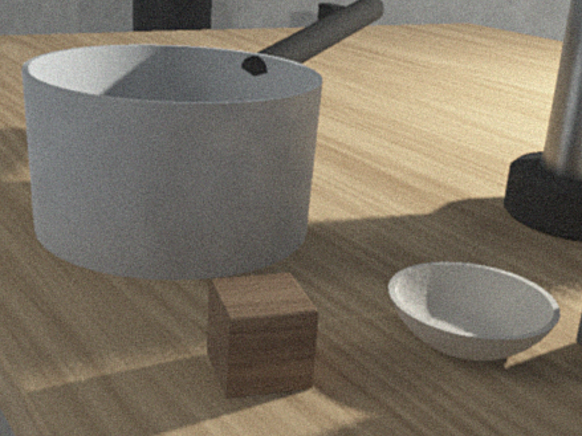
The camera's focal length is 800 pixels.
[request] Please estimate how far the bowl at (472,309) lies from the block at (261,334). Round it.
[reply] about 5 inches
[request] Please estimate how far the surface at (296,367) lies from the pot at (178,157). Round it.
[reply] about 5 inches
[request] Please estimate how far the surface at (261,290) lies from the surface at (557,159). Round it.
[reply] about 11 inches
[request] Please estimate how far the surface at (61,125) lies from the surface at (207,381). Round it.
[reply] about 6 inches
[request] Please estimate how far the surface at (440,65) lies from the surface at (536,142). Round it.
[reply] about 15 inches
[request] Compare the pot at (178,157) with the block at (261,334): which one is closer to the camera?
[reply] the block
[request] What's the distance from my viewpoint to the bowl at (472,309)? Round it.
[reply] about 16 inches
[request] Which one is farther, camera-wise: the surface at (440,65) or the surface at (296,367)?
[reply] the surface at (440,65)
